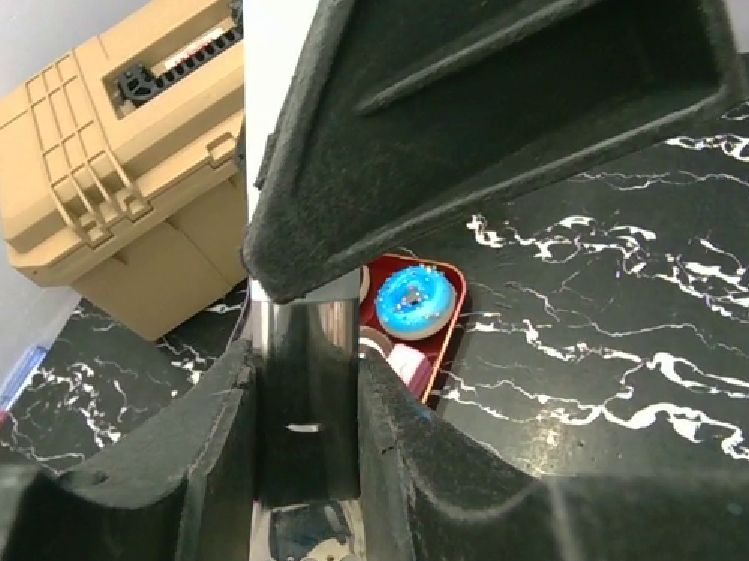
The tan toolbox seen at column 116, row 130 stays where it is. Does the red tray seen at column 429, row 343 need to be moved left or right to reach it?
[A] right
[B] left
B
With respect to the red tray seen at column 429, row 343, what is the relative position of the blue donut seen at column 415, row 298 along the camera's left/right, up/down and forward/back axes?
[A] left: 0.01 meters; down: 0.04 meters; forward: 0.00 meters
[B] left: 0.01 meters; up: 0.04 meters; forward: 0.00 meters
B
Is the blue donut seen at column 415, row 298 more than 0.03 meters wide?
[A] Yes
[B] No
A
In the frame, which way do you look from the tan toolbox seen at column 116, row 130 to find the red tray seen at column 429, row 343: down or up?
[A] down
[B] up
A
